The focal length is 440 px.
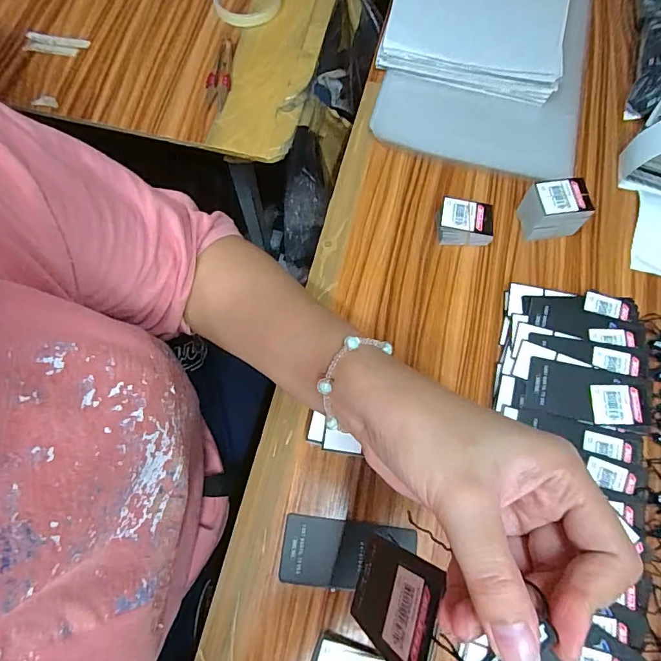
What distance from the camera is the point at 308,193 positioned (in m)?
0.663

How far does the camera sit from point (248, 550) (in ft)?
1.173

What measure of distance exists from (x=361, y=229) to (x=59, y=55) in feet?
1.424

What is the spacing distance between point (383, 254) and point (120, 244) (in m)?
0.272

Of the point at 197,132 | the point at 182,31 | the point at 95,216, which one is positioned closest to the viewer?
the point at 95,216

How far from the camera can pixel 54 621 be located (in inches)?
8.07

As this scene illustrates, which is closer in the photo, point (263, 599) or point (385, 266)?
point (263, 599)

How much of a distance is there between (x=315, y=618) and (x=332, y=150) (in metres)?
0.535

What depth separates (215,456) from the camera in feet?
1.532

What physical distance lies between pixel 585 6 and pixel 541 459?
0.695 metres

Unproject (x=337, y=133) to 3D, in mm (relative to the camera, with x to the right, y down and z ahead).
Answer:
(10, -260, 580)

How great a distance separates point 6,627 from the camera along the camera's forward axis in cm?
18.9

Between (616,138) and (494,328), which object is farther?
(616,138)

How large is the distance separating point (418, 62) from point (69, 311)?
0.490 meters

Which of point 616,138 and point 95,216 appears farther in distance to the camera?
point 616,138

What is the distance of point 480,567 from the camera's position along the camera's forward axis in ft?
0.477

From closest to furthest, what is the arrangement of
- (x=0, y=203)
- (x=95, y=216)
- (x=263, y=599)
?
1. (x=0, y=203)
2. (x=95, y=216)
3. (x=263, y=599)

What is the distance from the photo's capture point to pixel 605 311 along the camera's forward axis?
419 millimetres

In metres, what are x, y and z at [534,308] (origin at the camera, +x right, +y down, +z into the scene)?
(0.196, -0.021, 0.421)

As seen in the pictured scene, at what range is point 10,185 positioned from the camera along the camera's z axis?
0.195 meters

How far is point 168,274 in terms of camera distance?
287 mm

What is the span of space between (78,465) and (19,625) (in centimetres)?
6.9

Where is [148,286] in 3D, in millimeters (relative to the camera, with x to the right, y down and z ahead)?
(-116, -28, 279)
